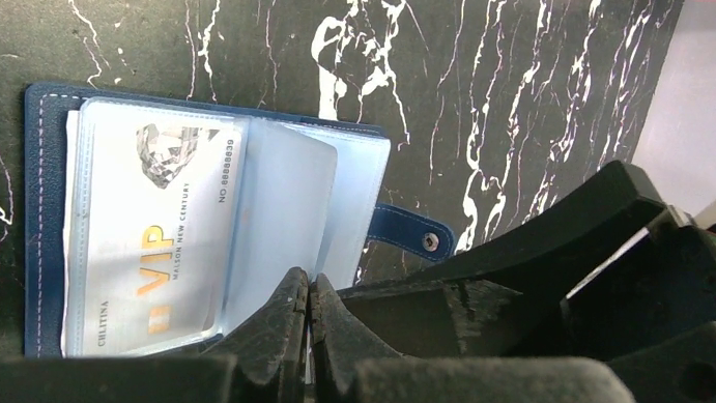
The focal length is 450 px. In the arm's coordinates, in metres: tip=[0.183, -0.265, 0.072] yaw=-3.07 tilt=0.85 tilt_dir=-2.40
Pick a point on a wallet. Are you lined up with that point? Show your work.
Wallet: pixel (192, 196)
Going straight down, the gripper lands at: (220, 230)
Error right in the picture ≈ -0.011 m
Error up in the picture ≈ 0.018 m
Picture right, in the arm's axes = (cos(yaw), sin(yaw)) = (cos(-3.07), sin(-3.07)) = (-0.997, -0.072)
Picture up, in the arm's axes = (-sin(yaw), cos(yaw)) = (0.072, -0.997)
Move = error right × picture right + error up × picture up = -0.011 × (-0.997, -0.072) + 0.018 × (0.072, -0.997) = (0.012, -0.017) m
Goal = tip + move = (0.183, -0.265) + (0.012, -0.017) = (0.195, -0.282) m
Length of the move = √(0.012² + (-0.017)²) = 0.021 m
Lined up (within 0.02 m)? 0.021 ≥ 0.02, so no
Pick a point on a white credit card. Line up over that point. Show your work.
White credit card: pixel (155, 190)
Going straight down, the gripper lands at: (220, 230)
Error right in the picture ≈ -0.025 m
Error up in the picture ≈ 0.023 m
Picture right, in the arm's axes = (cos(yaw), sin(yaw)) = (cos(-3.07), sin(-3.07)) = (-0.997, -0.072)
Picture up, in the arm's axes = (-sin(yaw), cos(yaw)) = (0.072, -0.997)
Move = error right × picture right + error up × picture up = -0.025 × (-0.997, -0.072) + 0.023 × (0.072, -0.997) = (0.027, -0.021) m
Goal = tip + move = (0.183, -0.265) + (0.027, -0.021) = (0.210, -0.286) m
Length of the move = √(0.027² + (-0.021)²) = 0.034 m
Lined up before moving (within 0.02 m)? 0.034 ≥ 0.02, so no
